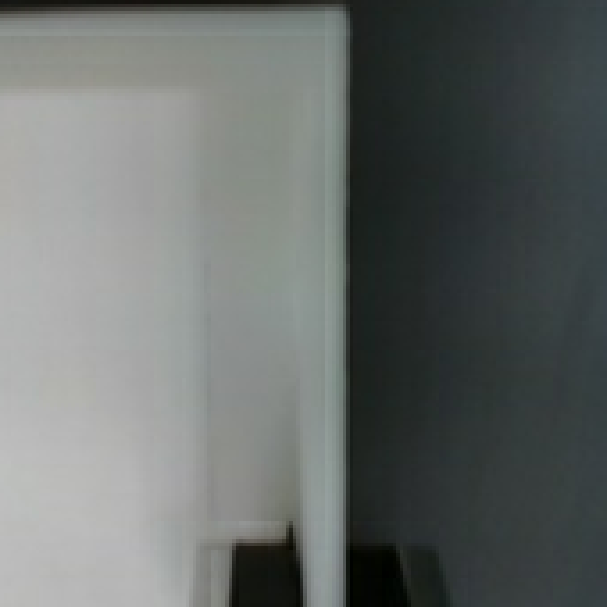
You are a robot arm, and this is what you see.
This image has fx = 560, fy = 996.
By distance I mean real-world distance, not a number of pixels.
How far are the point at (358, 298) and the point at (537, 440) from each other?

2.7 inches

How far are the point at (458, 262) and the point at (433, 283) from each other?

0.4 inches

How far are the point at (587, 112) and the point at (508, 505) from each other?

3.1 inches

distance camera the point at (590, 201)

7.6 inches

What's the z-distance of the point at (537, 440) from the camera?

7.9 inches

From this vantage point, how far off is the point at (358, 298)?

7.5 inches

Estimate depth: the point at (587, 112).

7.4 inches

